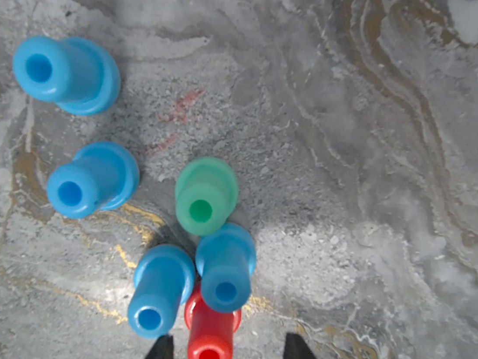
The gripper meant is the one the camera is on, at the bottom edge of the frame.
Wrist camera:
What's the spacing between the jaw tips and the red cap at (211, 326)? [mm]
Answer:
20 millimetres
